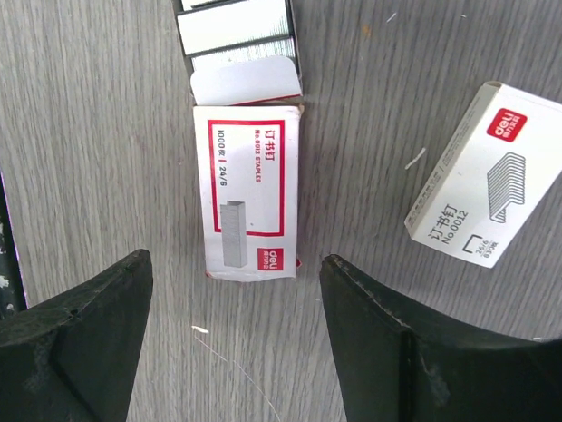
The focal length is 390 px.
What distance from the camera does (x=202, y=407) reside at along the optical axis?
211 mm

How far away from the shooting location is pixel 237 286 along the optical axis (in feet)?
0.582

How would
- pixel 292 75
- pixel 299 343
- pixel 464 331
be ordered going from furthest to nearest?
1. pixel 299 343
2. pixel 292 75
3. pixel 464 331

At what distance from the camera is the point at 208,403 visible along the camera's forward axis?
0.685 feet

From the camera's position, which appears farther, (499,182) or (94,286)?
(499,182)

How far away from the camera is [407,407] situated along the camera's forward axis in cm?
7.7

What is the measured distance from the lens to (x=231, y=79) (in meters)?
0.129

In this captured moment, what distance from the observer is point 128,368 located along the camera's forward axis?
115 mm

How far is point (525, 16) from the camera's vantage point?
129 mm

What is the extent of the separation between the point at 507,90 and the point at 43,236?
0.195 m

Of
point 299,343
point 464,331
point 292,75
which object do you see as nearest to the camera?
point 464,331

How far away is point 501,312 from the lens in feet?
0.556

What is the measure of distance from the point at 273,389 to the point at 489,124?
0.155 meters

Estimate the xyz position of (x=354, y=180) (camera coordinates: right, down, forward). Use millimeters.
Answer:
(28, -12, 153)

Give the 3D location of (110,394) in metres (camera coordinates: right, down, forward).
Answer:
(-0.045, 0.049, 0.099)

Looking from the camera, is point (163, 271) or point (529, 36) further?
point (163, 271)

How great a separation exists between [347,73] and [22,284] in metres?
0.189

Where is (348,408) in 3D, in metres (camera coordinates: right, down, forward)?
(0.020, 0.059, 0.117)

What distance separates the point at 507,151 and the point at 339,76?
2.29 inches

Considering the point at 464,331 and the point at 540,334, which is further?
the point at 540,334

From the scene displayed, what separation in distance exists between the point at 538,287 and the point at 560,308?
13mm

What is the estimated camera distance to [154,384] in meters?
0.208

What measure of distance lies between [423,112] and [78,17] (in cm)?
13.0
